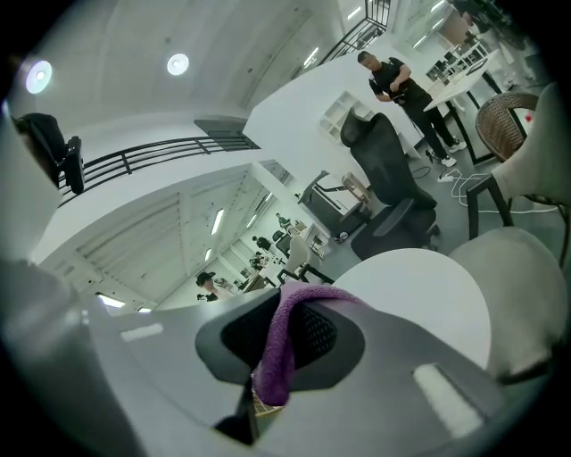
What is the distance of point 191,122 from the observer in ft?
10.188

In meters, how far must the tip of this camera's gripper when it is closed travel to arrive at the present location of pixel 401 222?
0.623

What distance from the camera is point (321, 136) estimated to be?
2.740m

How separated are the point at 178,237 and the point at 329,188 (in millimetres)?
3690

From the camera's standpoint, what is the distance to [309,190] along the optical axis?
2209mm

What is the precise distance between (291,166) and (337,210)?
6.614 feet

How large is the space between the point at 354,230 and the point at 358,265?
1.989m

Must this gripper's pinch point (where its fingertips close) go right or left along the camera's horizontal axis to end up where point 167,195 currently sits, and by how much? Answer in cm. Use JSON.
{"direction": "left", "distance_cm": 169.6}

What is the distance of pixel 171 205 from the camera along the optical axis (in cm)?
211.4

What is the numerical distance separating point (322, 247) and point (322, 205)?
107.5cm

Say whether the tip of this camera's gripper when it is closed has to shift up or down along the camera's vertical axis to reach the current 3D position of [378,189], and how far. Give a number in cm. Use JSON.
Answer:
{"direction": "up", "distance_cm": 32.1}

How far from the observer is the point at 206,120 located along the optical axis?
3491mm

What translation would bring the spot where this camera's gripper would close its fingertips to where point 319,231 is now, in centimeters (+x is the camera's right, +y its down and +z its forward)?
(78.9, 9.3, 286.6)

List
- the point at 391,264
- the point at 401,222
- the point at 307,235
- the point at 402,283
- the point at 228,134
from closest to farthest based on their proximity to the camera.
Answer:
1. the point at 402,283
2. the point at 391,264
3. the point at 401,222
4. the point at 307,235
5. the point at 228,134

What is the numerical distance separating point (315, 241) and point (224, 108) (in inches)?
227.68

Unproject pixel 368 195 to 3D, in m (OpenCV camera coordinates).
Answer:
(1.737, -0.612, 2.537)

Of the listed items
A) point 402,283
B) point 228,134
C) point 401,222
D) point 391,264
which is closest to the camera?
point 402,283

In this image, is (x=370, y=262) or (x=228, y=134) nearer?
(x=370, y=262)

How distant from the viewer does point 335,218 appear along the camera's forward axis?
7.248 ft

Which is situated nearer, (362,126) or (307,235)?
(362,126)

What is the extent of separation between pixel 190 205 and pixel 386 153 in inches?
122.62

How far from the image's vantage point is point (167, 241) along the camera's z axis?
8.565 ft

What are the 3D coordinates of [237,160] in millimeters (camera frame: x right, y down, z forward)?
(-1030, -1417, 2696)

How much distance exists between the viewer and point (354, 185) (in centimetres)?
249.6

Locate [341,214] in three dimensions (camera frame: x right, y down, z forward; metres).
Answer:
(0.928, -0.173, 2.128)

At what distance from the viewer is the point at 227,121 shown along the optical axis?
13.474ft
